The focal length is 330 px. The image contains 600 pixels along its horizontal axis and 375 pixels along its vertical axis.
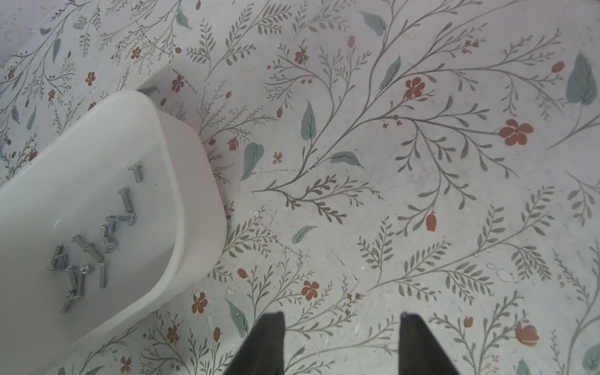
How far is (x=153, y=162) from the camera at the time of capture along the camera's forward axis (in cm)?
34.4

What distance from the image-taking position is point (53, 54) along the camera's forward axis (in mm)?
458

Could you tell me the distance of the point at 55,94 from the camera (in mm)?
444

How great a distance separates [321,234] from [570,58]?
208mm

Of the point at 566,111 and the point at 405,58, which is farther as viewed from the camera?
the point at 405,58

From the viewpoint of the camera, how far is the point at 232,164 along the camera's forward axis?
30.5cm

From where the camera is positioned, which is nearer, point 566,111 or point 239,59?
point 566,111

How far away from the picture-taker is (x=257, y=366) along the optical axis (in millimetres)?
79

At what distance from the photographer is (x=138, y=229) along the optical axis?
0.343m

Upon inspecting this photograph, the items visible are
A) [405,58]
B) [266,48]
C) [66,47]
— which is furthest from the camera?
[66,47]

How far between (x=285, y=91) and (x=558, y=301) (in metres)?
0.242

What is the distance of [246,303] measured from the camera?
0.283m

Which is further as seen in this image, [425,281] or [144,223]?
[144,223]

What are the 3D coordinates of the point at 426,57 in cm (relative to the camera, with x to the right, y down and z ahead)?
(9.8, -9.4, 23.3)

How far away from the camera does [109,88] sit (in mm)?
398

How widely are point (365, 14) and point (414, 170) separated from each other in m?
0.132

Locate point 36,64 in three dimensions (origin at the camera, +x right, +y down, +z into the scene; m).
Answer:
(-0.353, -0.158, 0.473)

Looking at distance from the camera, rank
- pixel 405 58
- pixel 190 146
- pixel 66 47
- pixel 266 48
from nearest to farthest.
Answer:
pixel 405 58, pixel 190 146, pixel 266 48, pixel 66 47

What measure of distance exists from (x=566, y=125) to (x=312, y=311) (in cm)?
21.2

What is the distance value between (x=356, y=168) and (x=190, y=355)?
0.664ft

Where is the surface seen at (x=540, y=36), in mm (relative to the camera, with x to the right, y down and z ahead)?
(166, -97, 198)

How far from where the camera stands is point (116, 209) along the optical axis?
359mm

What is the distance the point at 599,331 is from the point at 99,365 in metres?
0.400
